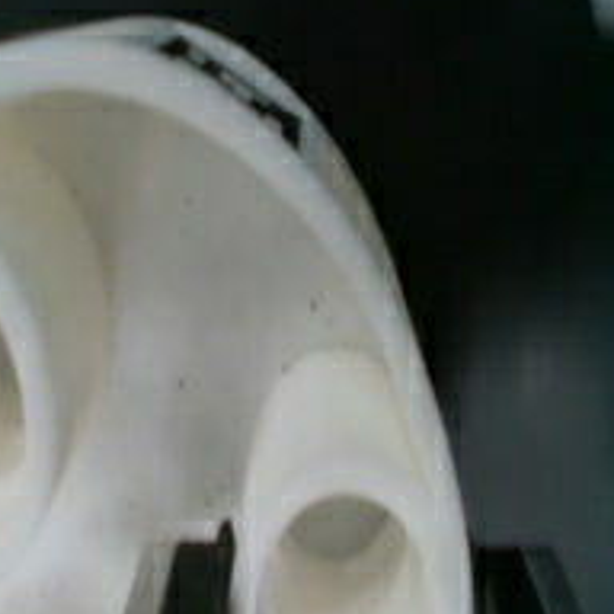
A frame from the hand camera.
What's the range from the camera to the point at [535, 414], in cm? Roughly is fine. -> 10 centimeters.
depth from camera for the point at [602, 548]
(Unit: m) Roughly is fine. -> 0.11 meters.
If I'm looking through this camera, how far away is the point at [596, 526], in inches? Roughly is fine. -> 4 inches.
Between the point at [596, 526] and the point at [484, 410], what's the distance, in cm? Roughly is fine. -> 3 centimeters.
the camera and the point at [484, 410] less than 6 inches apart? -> Yes.
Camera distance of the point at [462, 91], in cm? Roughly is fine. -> 9 centimeters.
